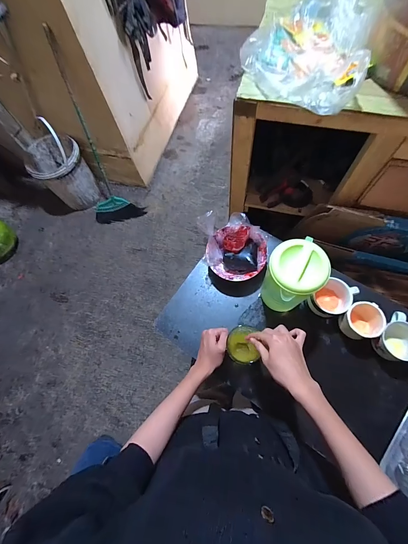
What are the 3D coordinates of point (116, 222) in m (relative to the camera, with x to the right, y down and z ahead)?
(-0.568, -0.324, 1.643)

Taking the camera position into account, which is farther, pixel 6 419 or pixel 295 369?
pixel 6 419

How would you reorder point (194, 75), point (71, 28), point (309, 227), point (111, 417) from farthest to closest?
point (194, 75) → point (111, 417) → point (71, 28) → point (309, 227)

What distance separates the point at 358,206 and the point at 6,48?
1.533 metres

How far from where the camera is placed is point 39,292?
1.485 metres

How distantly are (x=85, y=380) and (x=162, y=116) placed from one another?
1.683m

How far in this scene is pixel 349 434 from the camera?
36.0 centimetres

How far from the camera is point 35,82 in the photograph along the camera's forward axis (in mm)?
1235

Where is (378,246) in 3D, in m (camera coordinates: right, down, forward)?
(0.519, -0.074, 0.751)

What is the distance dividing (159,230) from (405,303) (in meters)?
1.248

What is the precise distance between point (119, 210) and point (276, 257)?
1.349 m

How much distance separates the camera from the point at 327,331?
24.07 inches

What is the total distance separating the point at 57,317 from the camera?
1401 millimetres

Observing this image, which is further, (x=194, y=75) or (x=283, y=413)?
(x=194, y=75)

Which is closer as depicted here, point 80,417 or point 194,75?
point 80,417

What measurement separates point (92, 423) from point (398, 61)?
1589 millimetres

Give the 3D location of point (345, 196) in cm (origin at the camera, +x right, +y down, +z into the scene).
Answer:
(35.8, -19.0, 64.1)

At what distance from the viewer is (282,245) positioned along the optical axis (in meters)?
0.497

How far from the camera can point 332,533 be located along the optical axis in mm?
218

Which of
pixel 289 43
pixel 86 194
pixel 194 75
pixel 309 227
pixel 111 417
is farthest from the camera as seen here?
pixel 194 75

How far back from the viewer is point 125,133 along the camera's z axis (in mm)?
1395

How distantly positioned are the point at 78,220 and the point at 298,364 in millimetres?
1671

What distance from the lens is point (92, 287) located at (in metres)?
1.462
